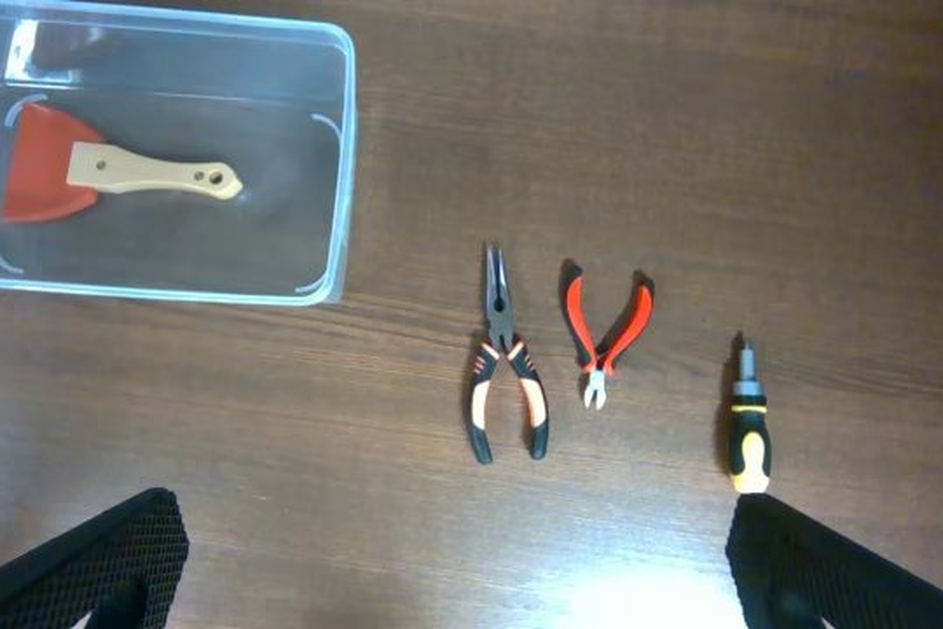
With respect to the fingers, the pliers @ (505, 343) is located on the right.
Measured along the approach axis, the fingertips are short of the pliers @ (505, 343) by thirty-two centimetres.
